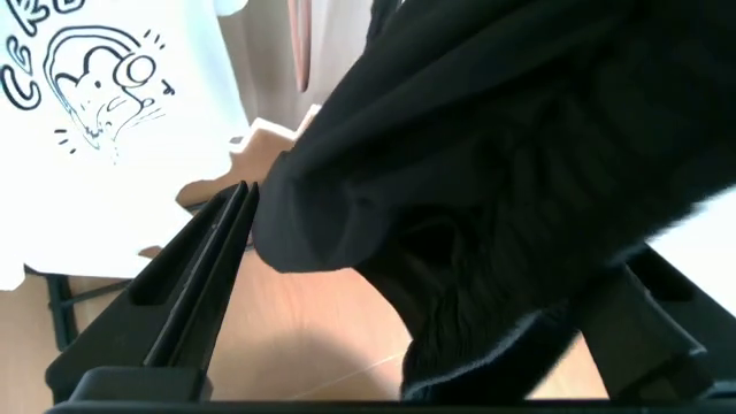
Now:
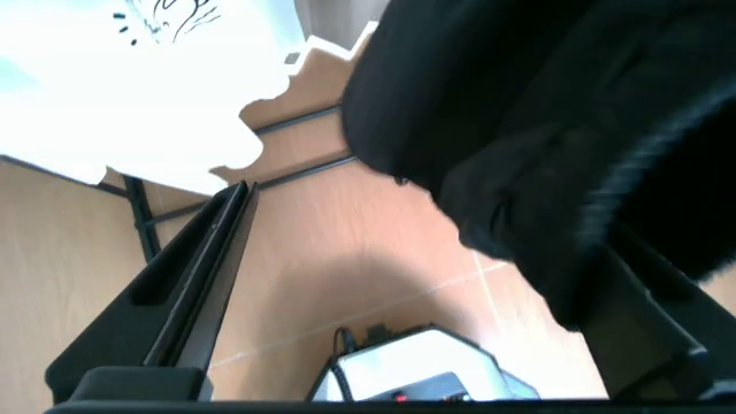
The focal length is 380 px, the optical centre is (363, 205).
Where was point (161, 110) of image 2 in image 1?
[95, 206]
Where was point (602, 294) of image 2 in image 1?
on the gripper
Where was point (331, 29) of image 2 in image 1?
[277, 113]
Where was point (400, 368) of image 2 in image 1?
out of view
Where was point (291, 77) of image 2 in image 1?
[234, 155]
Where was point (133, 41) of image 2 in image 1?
[73, 150]
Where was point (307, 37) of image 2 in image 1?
[252, 121]
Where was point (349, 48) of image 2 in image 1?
[293, 129]
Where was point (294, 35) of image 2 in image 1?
[239, 123]
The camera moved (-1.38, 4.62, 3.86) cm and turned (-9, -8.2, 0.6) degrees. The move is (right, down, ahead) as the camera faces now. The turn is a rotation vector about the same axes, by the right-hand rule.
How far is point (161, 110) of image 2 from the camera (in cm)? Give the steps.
Same point in image 1: (95, 206)
Lens distortion: small
Corrected for the turn = (95, 206) rotated by (9, 8.2, -0.6) degrees = (167, 151)
Shift in y = 151 - 110 = 41 px
Pixels from centre = 151 - 205 = -54 px
Depth = (focal length * move down - pixels from centre * move ahead) / shift = (380 * 4.62 - (-54) * 3.86) / 41 = (1755.6 - (-208.44)) / 41 = 1964.04 / 41 = 47.9 cm
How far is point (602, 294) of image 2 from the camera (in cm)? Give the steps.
Same point in image 1: it moves with the camera, so can't triangulate
Depth ~ 11.3 cm
